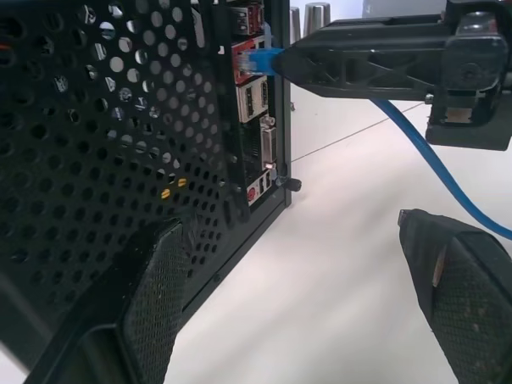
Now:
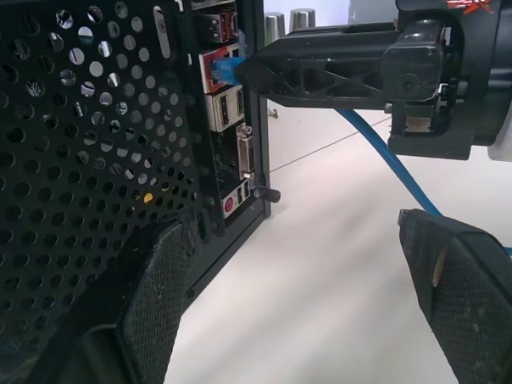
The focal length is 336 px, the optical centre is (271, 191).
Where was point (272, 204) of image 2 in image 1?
[293, 193]
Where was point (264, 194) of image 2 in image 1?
[285, 183]
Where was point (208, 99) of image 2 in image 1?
[236, 90]
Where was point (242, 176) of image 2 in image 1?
[264, 167]
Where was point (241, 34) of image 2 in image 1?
[266, 26]
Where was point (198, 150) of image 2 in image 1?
[227, 138]
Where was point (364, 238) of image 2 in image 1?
[383, 227]
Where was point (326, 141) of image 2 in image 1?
[343, 134]
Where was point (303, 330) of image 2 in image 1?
[326, 313]
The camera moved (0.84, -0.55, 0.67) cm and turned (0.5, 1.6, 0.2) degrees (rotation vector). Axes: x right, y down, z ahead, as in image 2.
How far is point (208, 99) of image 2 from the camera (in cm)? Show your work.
Match in image 1: (236, 90)
Lens distortion: small
Corrected for the turn = (236, 90) rotated by (-0.5, -1.6, -0.2) degrees = (226, 93)
Disparity in x = 226 − 208 = 18 px
Pixels from centre = 226 − 271 = -45 px
Depth = (focal length × move right − pixels from centre × move ahead) ÷ disparity = (336 × 0.84 − (-45) × 0.67) ÷ 18 = (282.24 − (-30.15)) ÷ 18 = 312.39 ÷ 18 = 17.4 cm
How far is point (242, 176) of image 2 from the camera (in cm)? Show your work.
Match in image 1: (264, 167)
Lens distortion: small
Corrected for the turn = (264, 167) rotated by (-0.5, -1.6, -0.2) degrees = (255, 170)
Disparity in x = 255 − 242 = 13 px
Pixels from centre = 255 − 271 = -16 px
Depth = (focal length × move right − pixels from centre × move ahead) ÷ disparity = (336 × 0.84 − (-16) × 0.67) ÷ 13 = (282.24 − (-10.72)) ÷ 13 = 292.96 ÷ 13 = 22.5 cm
